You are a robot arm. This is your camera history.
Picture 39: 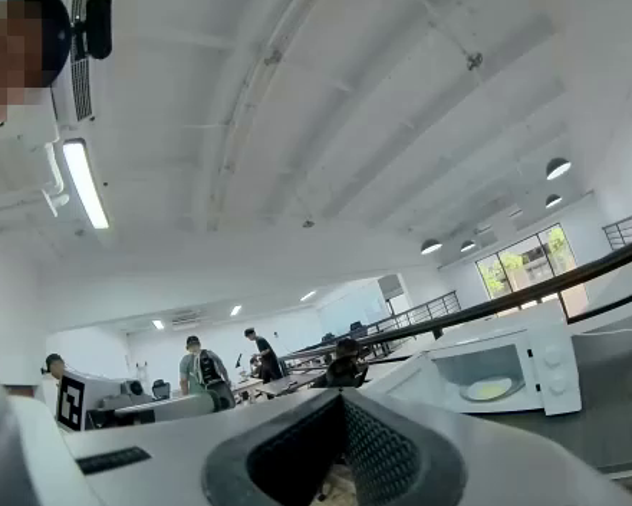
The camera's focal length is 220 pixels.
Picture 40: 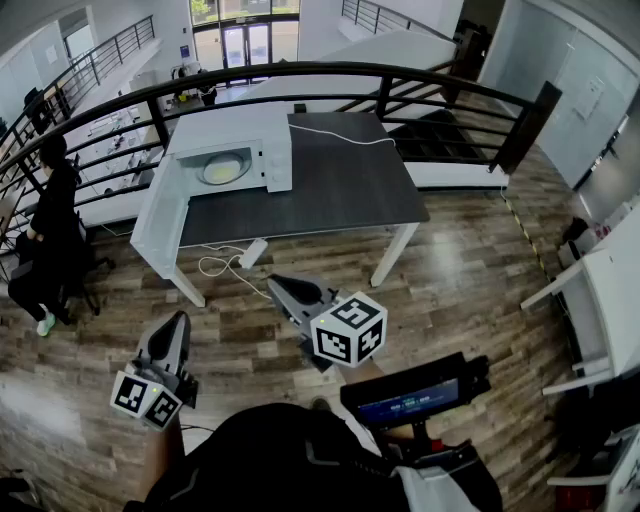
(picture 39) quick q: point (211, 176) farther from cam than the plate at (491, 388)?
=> Yes
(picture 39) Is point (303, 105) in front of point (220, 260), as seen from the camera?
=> Yes
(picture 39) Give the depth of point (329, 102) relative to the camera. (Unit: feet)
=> 8.3 feet
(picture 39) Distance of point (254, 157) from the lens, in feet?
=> 10.0 feet
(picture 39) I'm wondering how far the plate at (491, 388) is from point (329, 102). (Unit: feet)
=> 10.3 feet
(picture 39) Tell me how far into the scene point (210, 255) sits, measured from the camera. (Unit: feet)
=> 12.3 feet
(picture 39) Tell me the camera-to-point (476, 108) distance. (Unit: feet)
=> 9.2 feet
